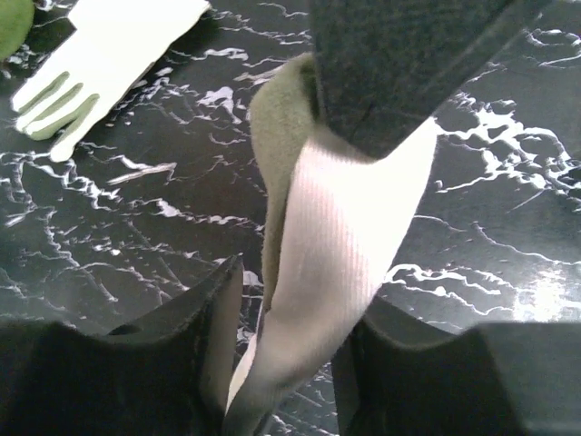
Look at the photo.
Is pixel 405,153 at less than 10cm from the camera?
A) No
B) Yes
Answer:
B)
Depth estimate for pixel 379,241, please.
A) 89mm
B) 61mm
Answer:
B)
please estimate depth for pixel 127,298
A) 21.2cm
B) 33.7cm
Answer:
B)
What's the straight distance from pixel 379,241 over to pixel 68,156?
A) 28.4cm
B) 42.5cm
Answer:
B)
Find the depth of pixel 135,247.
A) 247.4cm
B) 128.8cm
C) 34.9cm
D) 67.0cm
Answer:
C)
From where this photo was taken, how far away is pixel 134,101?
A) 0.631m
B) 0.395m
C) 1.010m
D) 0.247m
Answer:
B)
